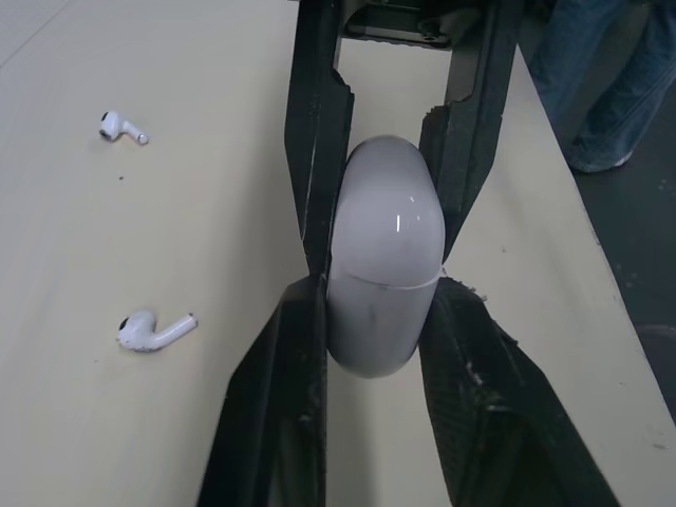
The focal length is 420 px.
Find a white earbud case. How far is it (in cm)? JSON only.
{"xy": [383, 263], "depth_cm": 7.0}
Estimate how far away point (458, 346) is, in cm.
6.5
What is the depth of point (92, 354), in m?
0.170
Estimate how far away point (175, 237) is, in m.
0.208
